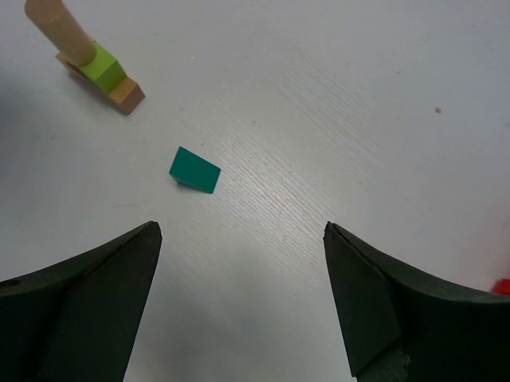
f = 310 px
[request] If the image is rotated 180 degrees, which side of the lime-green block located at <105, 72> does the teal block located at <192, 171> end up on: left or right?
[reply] left
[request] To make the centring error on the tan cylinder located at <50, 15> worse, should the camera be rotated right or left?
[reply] right
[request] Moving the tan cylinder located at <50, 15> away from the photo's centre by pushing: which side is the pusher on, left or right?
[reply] right
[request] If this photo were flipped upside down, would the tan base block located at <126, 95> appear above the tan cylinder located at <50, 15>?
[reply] yes
